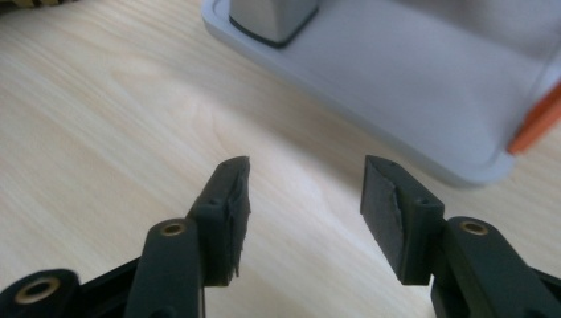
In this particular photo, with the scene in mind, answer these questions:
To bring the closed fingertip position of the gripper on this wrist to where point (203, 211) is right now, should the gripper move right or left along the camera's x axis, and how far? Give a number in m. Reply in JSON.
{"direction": "left", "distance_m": 0.028}

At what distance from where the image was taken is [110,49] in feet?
0.73

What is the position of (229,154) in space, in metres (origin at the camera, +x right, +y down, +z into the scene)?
(-0.033, -0.003, 0.186)

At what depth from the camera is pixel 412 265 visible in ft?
0.25

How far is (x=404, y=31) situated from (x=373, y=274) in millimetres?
163

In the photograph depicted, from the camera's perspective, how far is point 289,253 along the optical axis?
162 millimetres

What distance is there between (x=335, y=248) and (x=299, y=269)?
0.02 m

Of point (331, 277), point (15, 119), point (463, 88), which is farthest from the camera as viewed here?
point (15, 119)

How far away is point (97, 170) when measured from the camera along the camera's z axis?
186 millimetres

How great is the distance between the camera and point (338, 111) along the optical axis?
7.49 inches

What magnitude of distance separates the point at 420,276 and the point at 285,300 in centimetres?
9.6

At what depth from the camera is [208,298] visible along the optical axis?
0.16m

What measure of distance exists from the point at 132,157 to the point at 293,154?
105 mm

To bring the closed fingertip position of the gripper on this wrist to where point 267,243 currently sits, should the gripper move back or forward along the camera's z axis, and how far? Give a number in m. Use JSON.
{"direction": "forward", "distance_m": 0.052}

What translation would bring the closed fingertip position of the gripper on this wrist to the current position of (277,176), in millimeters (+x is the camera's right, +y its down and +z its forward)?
(-11, 5, 66)

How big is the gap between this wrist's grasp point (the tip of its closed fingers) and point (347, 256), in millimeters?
73

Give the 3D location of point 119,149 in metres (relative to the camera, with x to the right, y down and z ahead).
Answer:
(-0.107, -0.006, 0.191)

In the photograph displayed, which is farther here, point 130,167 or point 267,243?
point 130,167

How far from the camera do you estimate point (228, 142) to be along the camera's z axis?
0.19 metres

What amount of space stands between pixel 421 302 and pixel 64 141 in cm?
24.3

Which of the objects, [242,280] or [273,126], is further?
[273,126]

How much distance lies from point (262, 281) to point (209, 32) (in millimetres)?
184

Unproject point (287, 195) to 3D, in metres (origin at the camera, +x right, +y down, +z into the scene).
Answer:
(0.005, 0.022, 0.174)

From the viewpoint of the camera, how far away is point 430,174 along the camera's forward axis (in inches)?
6.85

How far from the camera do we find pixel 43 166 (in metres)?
0.19

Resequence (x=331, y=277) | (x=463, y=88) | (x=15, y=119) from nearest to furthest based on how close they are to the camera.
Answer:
1. (x=331, y=277)
2. (x=463, y=88)
3. (x=15, y=119)

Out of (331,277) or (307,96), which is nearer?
(331,277)
